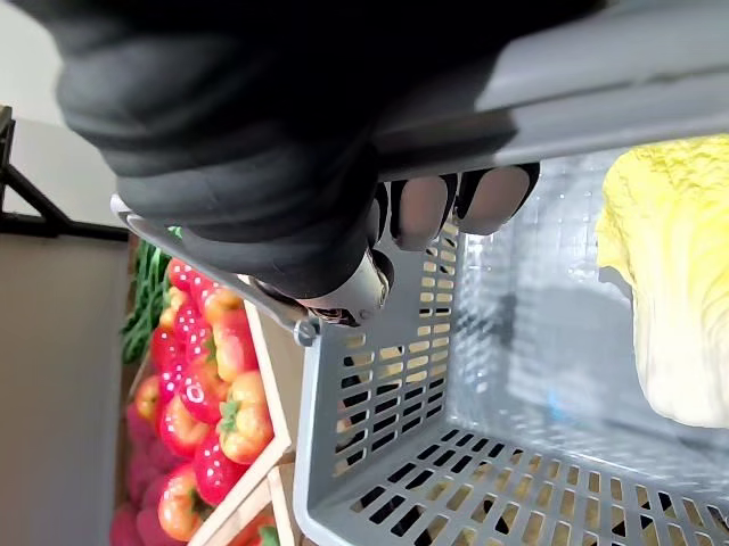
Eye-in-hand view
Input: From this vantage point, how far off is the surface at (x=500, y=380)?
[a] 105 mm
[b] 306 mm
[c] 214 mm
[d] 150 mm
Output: b
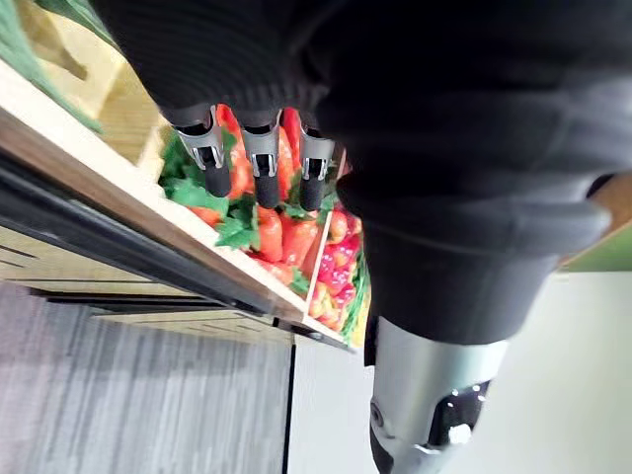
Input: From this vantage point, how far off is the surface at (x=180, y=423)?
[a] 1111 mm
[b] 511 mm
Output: a
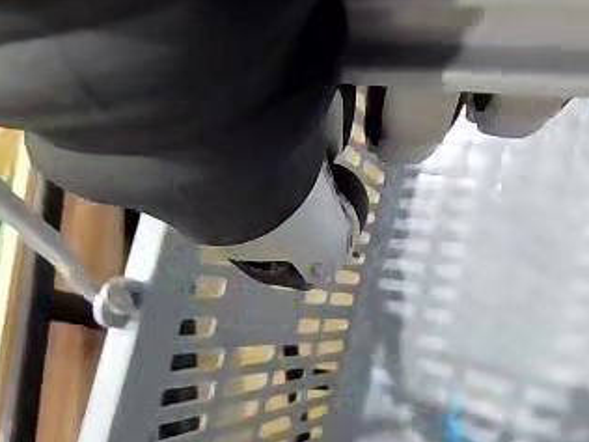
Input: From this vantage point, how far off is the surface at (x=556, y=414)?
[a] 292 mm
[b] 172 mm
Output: a
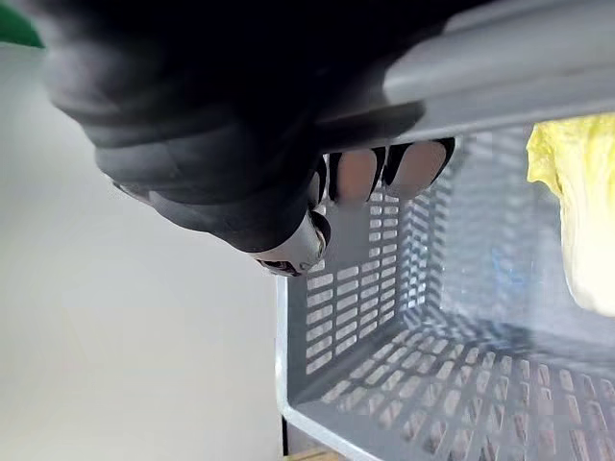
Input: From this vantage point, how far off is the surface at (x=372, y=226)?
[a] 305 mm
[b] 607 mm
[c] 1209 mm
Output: a
